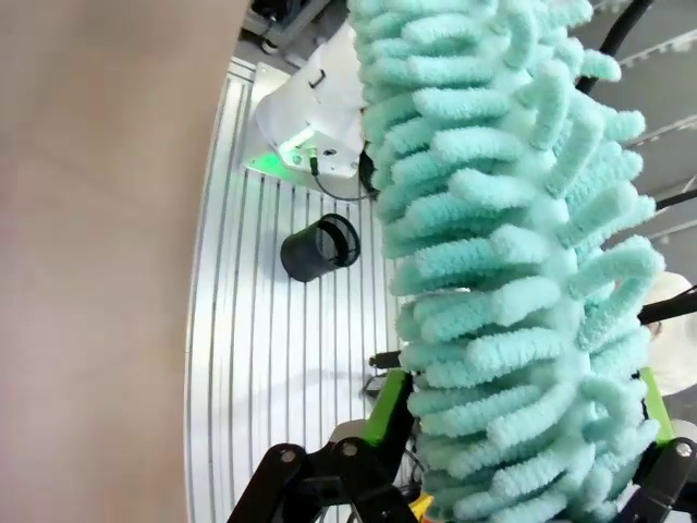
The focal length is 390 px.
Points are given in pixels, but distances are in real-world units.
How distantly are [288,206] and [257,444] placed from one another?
0.297m

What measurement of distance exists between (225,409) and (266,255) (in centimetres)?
18.7

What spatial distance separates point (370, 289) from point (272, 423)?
0.861 ft

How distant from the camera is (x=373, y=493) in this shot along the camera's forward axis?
0.083 metres

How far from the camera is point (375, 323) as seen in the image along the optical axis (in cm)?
61.6

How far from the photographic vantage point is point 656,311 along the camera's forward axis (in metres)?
0.268

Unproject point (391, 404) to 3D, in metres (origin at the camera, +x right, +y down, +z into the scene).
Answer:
(0.011, 0.039, 0.121)

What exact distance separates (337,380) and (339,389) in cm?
1.3

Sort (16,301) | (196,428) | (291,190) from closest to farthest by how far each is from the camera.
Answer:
(16,301) < (196,428) < (291,190)

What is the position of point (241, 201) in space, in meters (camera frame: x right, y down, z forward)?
(-0.137, -0.096, 0.447)

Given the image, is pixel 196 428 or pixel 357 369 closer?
pixel 196 428

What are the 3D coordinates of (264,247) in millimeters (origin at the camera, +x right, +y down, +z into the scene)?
(-112, -41, 465)

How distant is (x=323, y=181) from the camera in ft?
1.746

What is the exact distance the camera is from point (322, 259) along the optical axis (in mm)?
458

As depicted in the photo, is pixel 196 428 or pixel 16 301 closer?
pixel 16 301

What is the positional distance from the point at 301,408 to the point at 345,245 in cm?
21.5

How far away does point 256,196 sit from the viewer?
46.0cm

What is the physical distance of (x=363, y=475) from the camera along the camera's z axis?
8.9 centimetres

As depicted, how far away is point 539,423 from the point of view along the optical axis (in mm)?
80

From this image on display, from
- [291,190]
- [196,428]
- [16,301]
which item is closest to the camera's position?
[16,301]

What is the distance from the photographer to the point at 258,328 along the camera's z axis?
0.451 meters

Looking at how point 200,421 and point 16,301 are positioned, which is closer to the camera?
point 16,301

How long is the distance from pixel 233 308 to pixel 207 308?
1.27 inches
